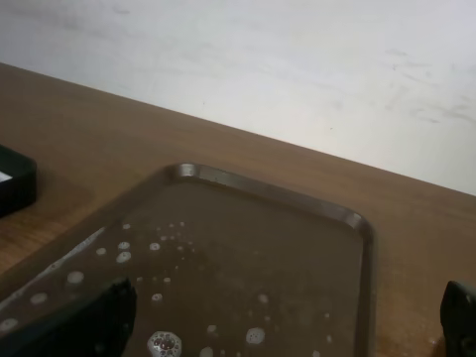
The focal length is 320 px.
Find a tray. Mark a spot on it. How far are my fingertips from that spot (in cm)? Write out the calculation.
Where the fingertips would meet: pixel (286, 295), depth ≈ 9.5 cm
Tray: pixel (244, 257), depth ≈ 34.6 cm
Forward = object depth - fingertip depth = 34.6 - 9.5 = 25.1 cm
Right of the fingertips ≈ -4.5 cm
Down from the fingertips ≈ 5.1 cm
Straight-line distance = √(forward² + right² + down²) = √(25.1² + (-4.5)² + 5.1²) = 26.0 cm
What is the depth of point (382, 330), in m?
0.30
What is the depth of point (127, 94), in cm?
70.1
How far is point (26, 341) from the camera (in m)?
0.06
